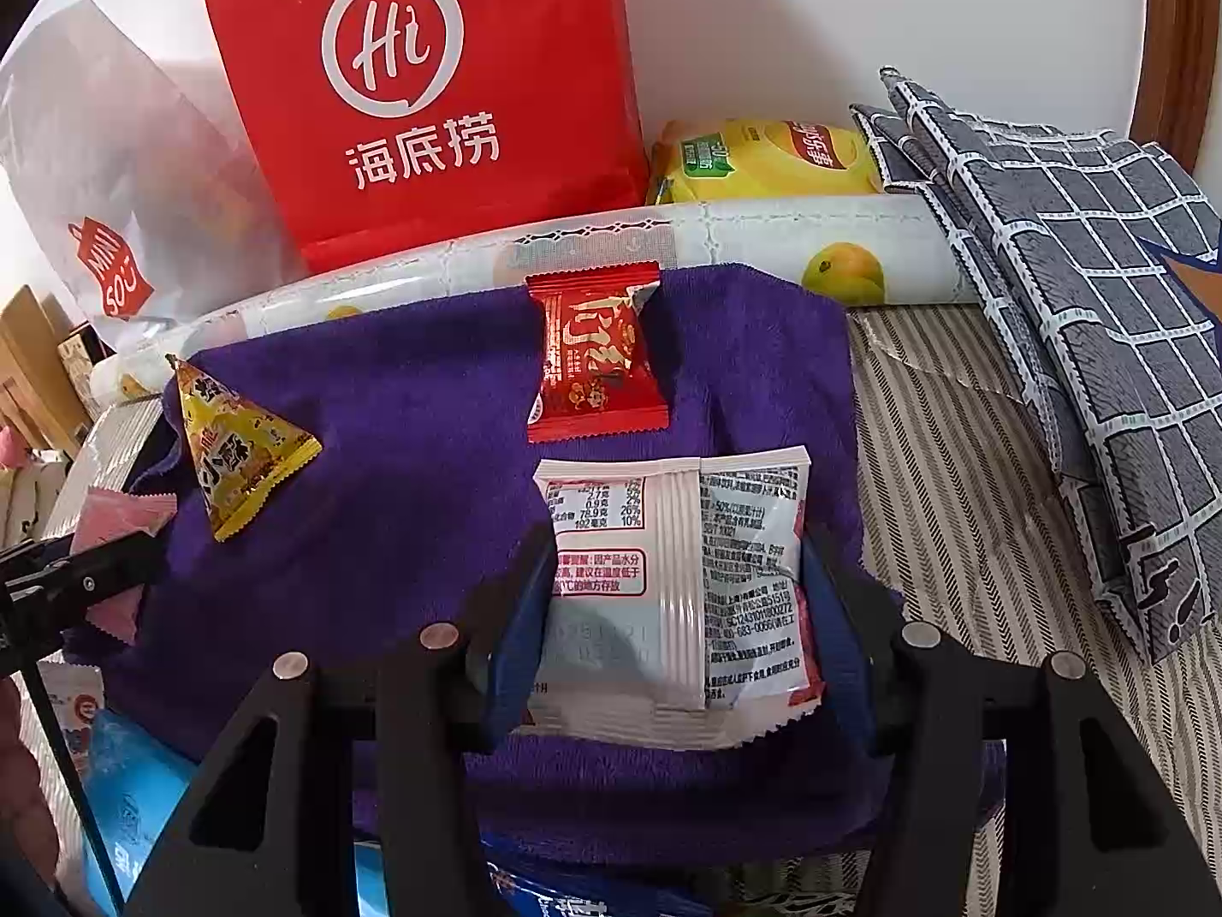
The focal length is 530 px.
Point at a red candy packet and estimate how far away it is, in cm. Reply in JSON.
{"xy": [596, 354], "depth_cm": 19.8}
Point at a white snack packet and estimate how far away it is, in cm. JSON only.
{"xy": [677, 576], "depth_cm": 9.9}
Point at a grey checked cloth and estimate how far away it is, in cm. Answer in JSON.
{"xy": [1113, 319], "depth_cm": 17.7}
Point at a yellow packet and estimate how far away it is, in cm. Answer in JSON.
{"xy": [236, 456], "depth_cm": 17.7}
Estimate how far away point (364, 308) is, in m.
0.223
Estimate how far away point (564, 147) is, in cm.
23.2
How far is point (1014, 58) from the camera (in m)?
0.286
